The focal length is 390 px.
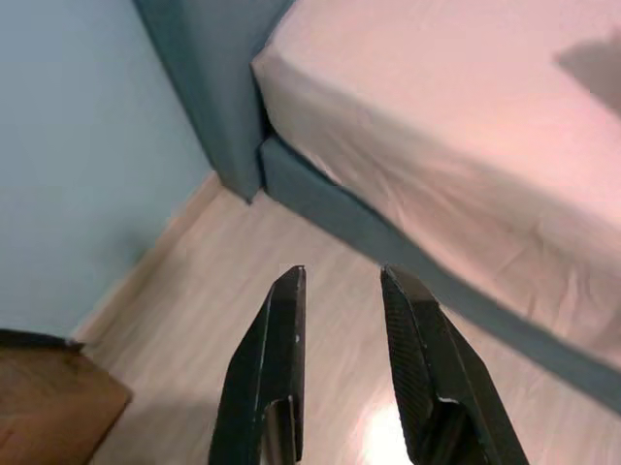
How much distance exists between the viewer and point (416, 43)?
0.498 m

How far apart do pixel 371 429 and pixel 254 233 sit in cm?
44.2

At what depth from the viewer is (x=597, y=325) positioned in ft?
1.619

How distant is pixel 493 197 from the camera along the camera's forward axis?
1.484ft

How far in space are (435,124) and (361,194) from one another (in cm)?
18.5

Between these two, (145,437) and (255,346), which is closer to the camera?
(255,346)

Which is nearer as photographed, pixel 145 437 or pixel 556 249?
pixel 556 249

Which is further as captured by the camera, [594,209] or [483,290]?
[483,290]

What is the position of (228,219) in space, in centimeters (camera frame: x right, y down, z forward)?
(-18.0, -1.5, 85.9)

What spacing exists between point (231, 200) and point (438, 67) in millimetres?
530

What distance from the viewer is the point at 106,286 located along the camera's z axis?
31.54 inches

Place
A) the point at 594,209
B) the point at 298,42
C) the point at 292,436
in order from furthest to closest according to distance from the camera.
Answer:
the point at 298,42
the point at 594,209
the point at 292,436

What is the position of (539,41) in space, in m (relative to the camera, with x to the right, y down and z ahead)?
(0.287, -0.234, 0.496)

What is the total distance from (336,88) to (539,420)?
2.272 ft

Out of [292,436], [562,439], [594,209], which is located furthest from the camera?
[562,439]

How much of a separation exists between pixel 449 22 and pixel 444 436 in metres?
0.557

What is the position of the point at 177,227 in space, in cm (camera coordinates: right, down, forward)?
(-29.0, 0.2, 85.2)

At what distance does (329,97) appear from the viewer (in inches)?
20.06

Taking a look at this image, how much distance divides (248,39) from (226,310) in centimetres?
52.2

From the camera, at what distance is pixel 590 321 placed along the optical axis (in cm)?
49.5

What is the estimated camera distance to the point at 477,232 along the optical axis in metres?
0.509

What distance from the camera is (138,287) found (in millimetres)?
837

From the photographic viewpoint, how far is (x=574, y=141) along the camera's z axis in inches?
17.26
